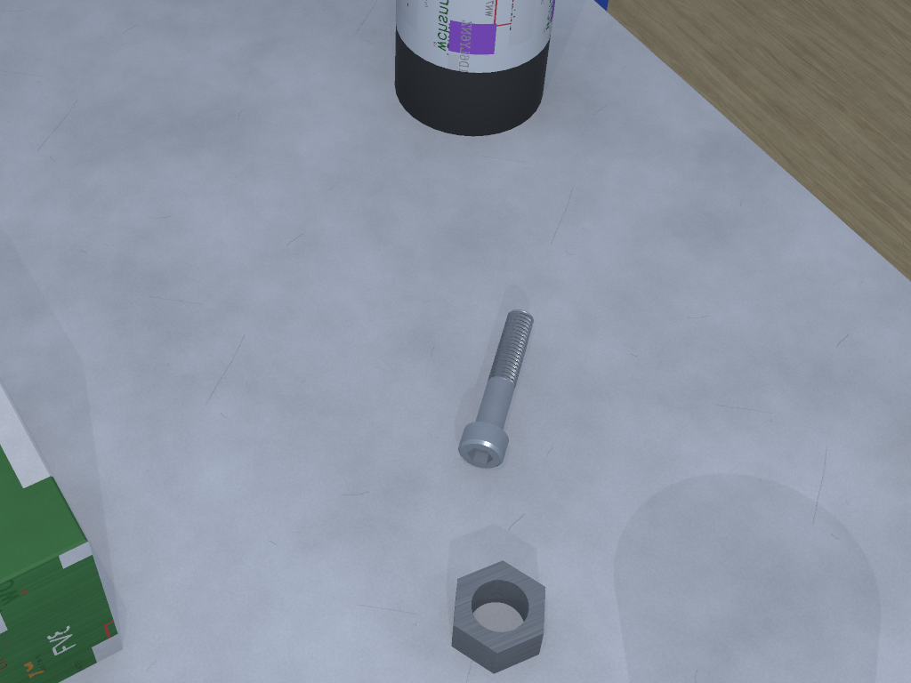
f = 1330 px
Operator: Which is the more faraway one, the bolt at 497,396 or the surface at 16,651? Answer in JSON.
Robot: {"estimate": "bolt at 497,396"}
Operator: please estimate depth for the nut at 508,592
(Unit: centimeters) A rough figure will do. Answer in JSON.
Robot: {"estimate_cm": 49}
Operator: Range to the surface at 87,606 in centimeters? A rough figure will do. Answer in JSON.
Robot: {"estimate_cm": 44}
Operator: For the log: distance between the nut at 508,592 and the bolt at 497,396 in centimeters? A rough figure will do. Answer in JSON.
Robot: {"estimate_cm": 9}
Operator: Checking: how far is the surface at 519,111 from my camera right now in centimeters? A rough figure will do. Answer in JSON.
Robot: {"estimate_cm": 66}
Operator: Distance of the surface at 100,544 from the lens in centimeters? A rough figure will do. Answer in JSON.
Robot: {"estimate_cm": 50}
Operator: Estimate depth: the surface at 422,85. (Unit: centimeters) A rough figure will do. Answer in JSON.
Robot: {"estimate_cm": 64}
